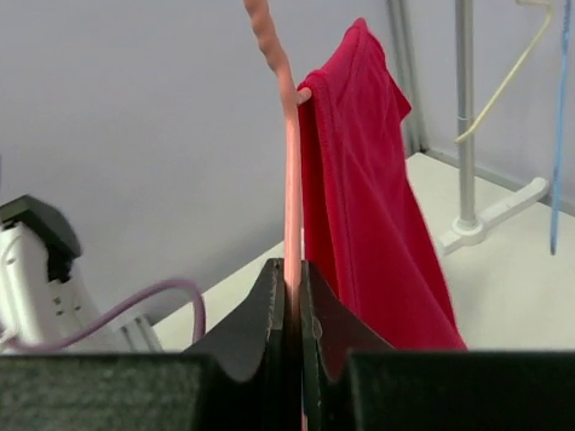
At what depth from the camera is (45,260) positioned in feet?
1.50

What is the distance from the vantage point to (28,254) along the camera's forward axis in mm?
430

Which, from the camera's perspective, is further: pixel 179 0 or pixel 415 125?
pixel 415 125

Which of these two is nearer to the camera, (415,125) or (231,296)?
(231,296)

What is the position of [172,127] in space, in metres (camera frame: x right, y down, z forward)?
(-0.195, -0.149, 0.807)

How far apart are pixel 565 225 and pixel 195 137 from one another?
0.66 meters

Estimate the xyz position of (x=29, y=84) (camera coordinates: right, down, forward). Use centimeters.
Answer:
(-36.4, -18.6, 66.9)

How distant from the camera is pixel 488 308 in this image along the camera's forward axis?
72.7 cm

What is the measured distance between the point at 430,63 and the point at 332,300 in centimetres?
96.0

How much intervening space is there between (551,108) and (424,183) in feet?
0.96

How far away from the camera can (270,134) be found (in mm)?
915

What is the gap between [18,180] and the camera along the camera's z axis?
28.19 inches

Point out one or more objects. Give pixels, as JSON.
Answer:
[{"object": "pink hanger", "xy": [265, 46]}]

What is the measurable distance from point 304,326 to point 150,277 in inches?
33.95

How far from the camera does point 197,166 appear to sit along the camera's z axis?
863 mm

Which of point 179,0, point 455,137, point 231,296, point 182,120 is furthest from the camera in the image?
point 455,137

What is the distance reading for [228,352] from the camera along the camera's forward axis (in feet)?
0.26

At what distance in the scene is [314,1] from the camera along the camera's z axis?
0.84m
